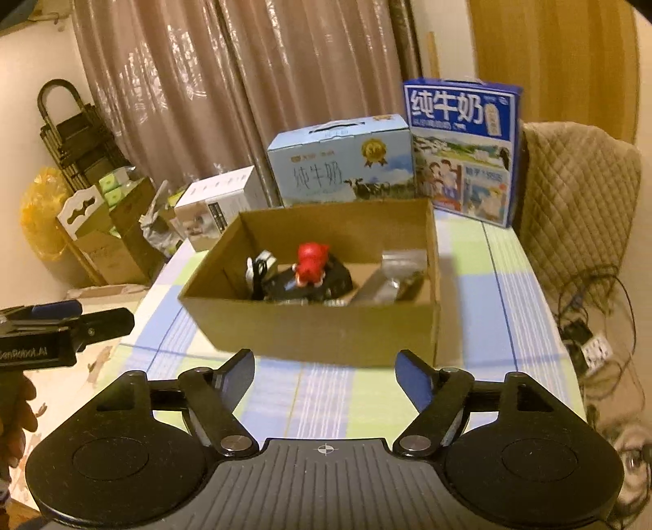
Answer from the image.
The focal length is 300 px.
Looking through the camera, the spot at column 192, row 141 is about 1.589 m away.
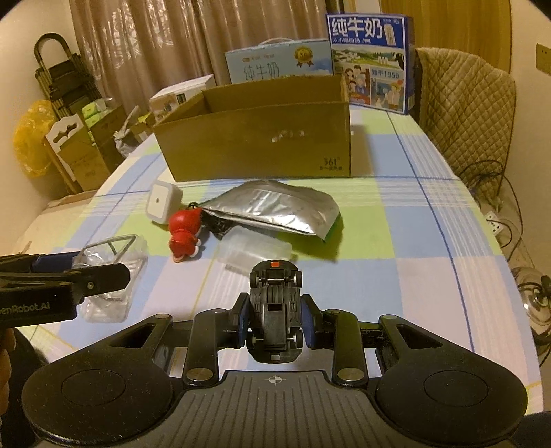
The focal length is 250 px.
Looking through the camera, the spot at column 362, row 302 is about 0.263 m away.
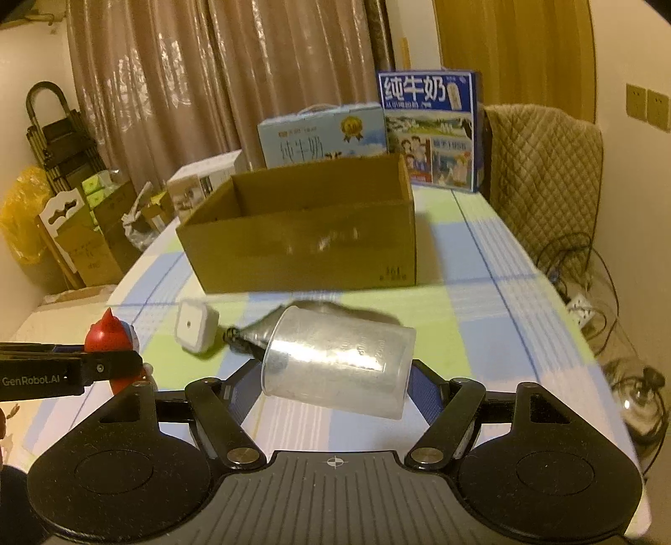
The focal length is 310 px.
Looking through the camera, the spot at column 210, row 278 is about 0.495 m away.
